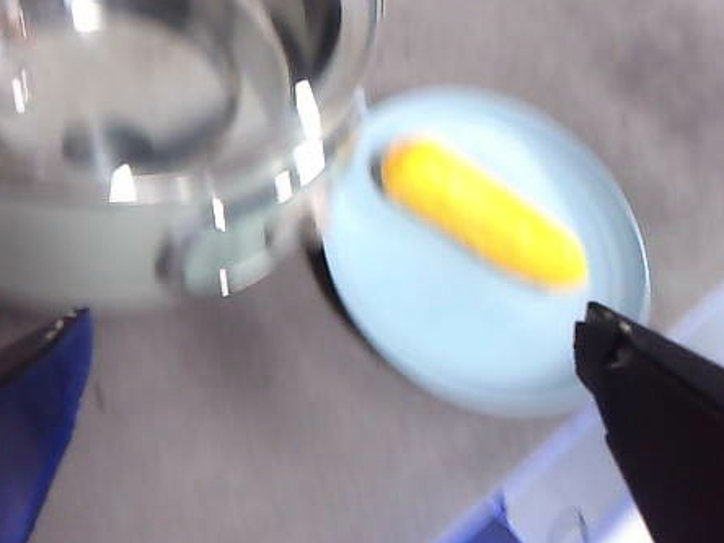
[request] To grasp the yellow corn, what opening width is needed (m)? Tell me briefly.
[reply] Somewhere near 0.042 meters.
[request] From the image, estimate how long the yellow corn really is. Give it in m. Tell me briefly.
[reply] Approximately 0.134 meters.
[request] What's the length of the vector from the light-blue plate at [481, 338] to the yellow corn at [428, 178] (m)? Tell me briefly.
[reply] 0.094 meters
